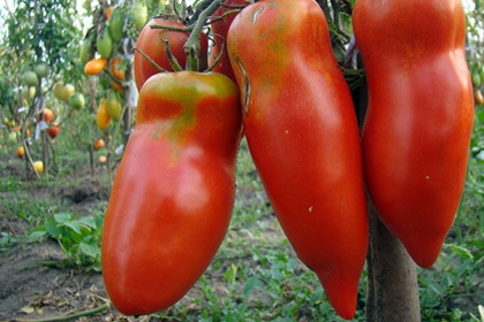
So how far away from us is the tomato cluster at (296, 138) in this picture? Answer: Close to 335mm.
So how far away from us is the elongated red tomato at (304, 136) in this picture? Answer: Close to 334mm.
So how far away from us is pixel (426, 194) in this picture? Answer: Close to 333mm.
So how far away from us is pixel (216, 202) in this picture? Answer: Close to 349mm.
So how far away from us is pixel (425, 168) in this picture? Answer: Close to 333mm.
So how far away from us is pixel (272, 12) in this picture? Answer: Close to 346mm.
